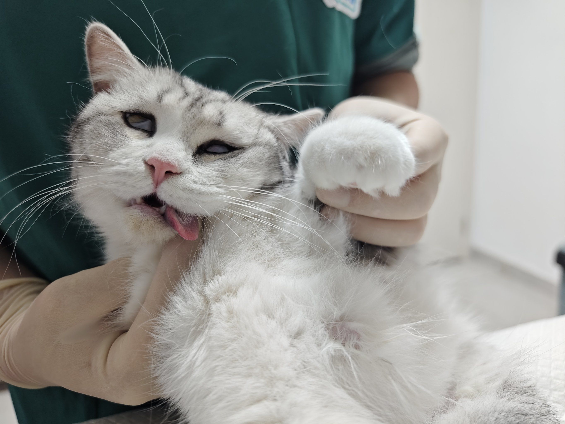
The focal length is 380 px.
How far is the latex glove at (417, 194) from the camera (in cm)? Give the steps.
Endpoints: (393, 101), (367, 242)
Real size ≈ 10.4 cm
Size in the image = √((393 - 367)² + (242 - 101)²) = 143 px
Distance = focal length × real size / size in the image = 380 × 10.4 / 143 = 27.6 cm
